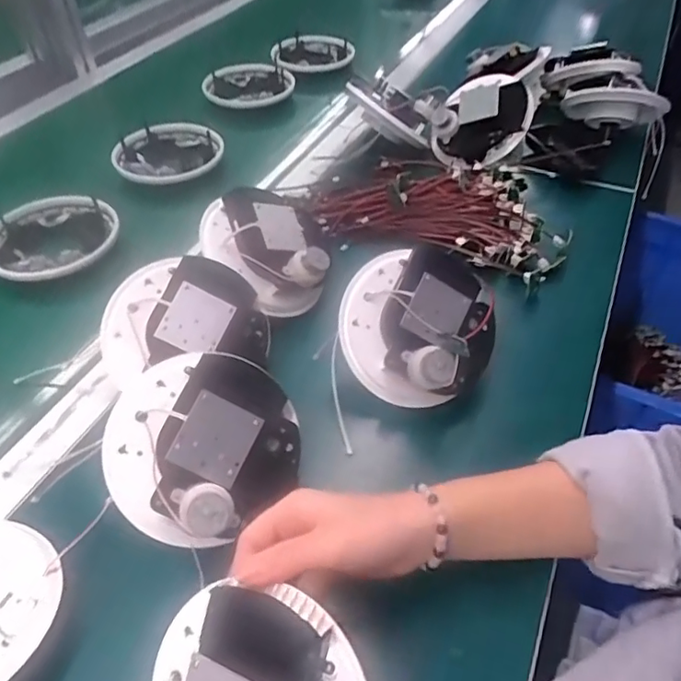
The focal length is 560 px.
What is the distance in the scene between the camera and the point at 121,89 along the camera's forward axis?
1074 mm

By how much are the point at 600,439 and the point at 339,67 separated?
2.297 ft

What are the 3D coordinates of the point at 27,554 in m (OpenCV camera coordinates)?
(-0.193, 0.132, 0.341)

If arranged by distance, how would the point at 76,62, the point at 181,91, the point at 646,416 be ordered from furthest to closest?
the point at 181,91 → the point at 76,62 → the point at 646,416

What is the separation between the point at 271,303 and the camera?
19.21 inches

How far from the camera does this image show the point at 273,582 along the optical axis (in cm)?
27.9

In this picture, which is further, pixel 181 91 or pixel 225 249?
pixel 181 91

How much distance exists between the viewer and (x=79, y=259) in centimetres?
55.9

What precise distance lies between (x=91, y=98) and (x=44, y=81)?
94 millimetres

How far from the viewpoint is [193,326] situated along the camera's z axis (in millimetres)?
414

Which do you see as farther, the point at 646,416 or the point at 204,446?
the point at 646,416

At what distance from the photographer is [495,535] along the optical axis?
33.6 centimetres

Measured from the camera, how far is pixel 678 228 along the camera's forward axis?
85.2cm

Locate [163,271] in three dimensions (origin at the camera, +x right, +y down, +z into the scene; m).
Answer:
(-0.140, -0.054, 0.440)

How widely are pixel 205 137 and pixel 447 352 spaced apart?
1.550ft

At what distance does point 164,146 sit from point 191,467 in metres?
0.516

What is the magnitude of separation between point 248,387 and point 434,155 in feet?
1.474

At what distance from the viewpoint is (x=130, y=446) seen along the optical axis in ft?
1.176

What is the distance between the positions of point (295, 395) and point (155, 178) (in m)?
0.330

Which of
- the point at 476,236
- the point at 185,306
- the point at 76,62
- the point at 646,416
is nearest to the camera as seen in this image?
the point at 185,306

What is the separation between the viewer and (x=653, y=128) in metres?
0.685

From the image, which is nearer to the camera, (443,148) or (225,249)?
(225,249)

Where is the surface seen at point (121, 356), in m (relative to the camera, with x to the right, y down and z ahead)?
(-0.166, 0.012, 0.419)
